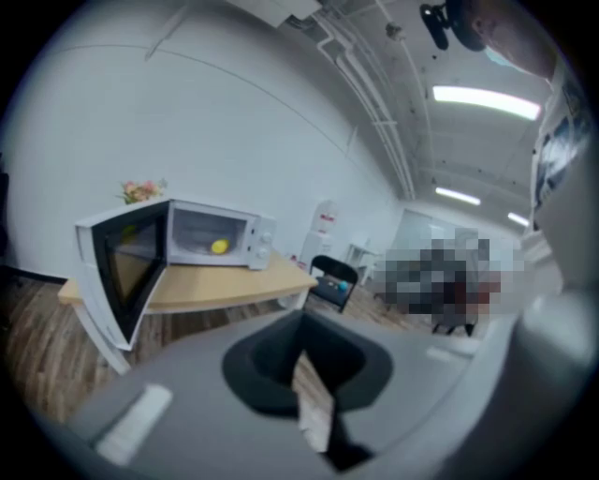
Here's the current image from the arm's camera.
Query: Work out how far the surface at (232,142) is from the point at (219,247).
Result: 1045 mm
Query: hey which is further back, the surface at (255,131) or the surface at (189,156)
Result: The surface at (255,131)
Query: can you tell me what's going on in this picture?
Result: it's a fisheye view of a room with an open white microwave on a wooden table, some flowers behind it, a dark chair nearby and part of a gripper in the foreground.
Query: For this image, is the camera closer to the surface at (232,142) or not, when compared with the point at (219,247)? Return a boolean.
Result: False
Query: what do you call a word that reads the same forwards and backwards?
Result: a palindrome
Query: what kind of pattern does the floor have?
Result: wood plank pattern
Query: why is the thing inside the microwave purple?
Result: it's actually yellow, not purple.
